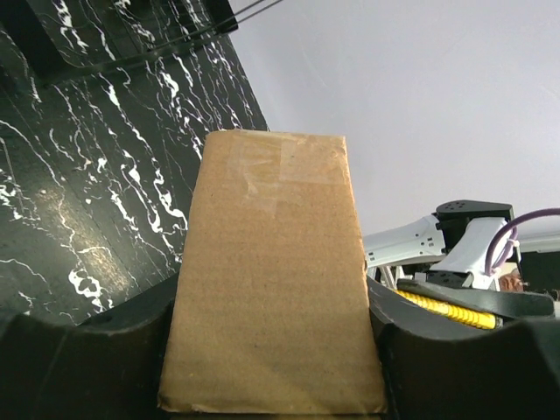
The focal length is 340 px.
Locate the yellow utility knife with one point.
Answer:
[443, 308]

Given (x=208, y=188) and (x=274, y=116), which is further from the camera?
(x=274, y=116)

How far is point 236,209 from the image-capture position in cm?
10.2

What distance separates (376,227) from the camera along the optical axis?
95.6 centimetres

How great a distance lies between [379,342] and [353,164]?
0.83 m

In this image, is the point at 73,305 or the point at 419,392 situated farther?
the point at 73,305

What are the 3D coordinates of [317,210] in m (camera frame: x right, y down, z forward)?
(0.011, -0.001, 0.104)

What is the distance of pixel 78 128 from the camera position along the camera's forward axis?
41.0 centimetres

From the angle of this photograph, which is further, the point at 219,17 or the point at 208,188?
the point at 219,17

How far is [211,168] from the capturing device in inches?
4.37

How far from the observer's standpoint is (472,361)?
0.04 metres

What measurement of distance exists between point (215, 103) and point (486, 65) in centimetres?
54.4

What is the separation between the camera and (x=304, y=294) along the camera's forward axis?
0.09m

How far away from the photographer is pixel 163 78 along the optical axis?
550mm

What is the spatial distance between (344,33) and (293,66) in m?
0.13

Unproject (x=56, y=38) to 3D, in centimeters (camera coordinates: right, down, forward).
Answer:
(-27.0, -20.9, 40.5)

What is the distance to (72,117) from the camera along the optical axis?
0.41 m

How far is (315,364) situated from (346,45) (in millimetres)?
774
